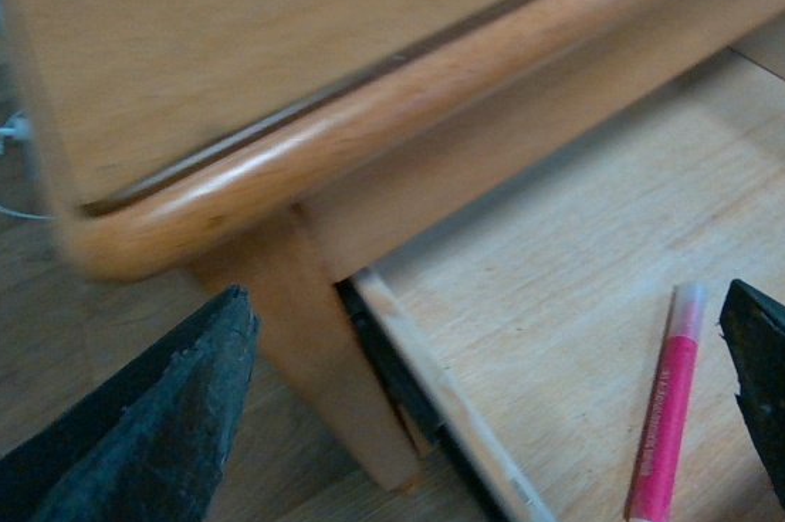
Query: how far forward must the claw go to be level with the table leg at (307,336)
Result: 9.3 centimeters
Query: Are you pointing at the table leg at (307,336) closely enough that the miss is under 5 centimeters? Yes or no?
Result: no
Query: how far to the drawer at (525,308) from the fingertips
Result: 23.6 centimeters
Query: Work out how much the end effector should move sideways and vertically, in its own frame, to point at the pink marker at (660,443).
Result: right: 10.4 centimeters / down: 16.8 centimeters
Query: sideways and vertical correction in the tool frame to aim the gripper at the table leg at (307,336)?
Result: left: 5.7 centimeters / down: 9.4 centimeters
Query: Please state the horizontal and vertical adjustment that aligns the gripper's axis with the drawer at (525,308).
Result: right: 5.0 centimeters / down: 15.1 centimeters
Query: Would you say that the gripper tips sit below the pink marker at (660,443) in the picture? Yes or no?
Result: no
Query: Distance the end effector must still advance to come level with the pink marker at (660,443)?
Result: 9.7 centimeters
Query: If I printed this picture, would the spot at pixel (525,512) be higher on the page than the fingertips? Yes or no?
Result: no
